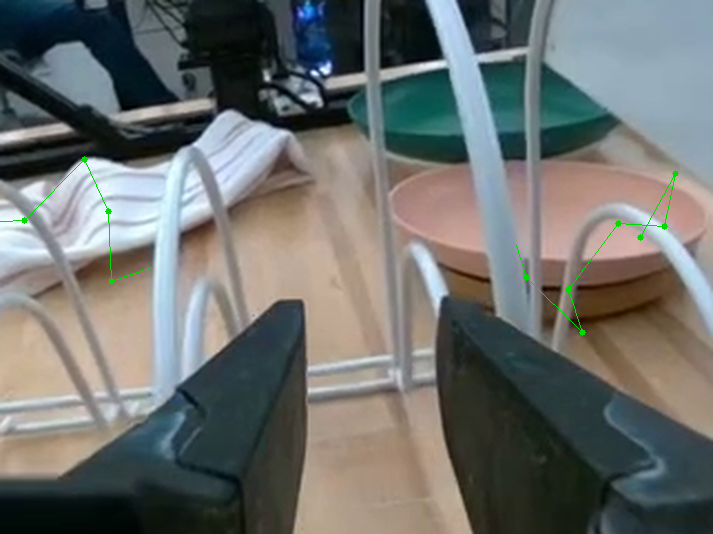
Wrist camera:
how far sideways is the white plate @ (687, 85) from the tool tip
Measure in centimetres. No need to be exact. 8 centimeters to the right.
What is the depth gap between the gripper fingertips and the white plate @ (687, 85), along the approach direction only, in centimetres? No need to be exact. Around 7 centimeters.
